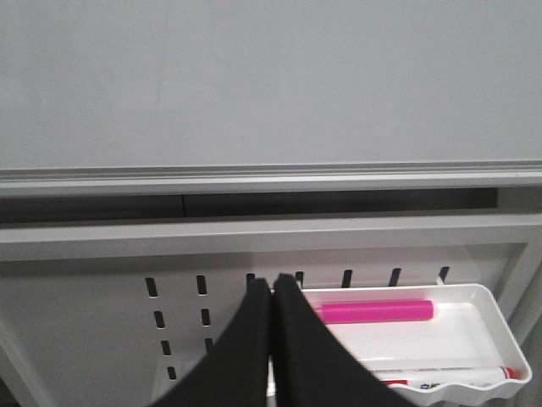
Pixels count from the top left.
Tell me: the white tray at (500, 340) or point (46, 151), which is nearer the camera? -> The nearer to the camera, of the white tray at (500, 340) and point (46, 151), is point (46, 151).
Tell me: point (216, 164) or the pink marker at (377, 311), which is nearer the camera? -> The nearer to the camera, of point (216, 164) and the pink marker at (377, 311), is point (216, 164).
Tell me: point (3, 31) or the perforated panel at (127, 288), which is nearer the camera? -> The nearer to the camera, of point (3, 31) and the perforated panel at (127, 288), is point (3, 31).
Tell me: point (186, 306) or point (265, 218), which is nearer the camera? -> The nearer to the camera, of point (186, 306) and point (265, 218), is point (265, 218).
Checking: how far is point (224, 136) from my camera right now in metres? Roughly is fine. -> The camera sees point (224, 136) at a depth of 0.26 m.
How far does point (6, 14) lie from the point of view of this shot in metres? Roughly is fine. -> The depth of point (6, 14) is 0.21 m.
Can you estimate how far point (224, 136) is from the perforated panel at (127, 288) in metres? Roughly is fine. -> The actual distance between the perforated panel at (127, 288) and point (224, 136) is close to 0.17 m.
